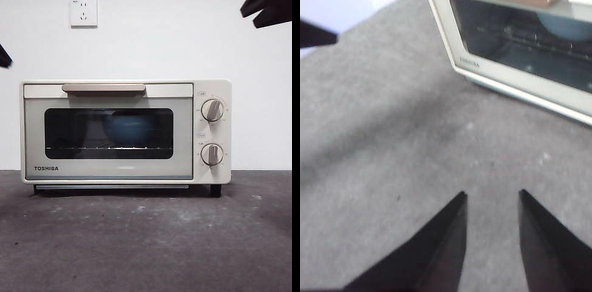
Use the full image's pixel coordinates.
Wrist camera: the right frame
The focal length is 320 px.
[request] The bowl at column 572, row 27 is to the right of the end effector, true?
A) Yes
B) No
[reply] A
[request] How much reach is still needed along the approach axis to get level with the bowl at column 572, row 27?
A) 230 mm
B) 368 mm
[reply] A
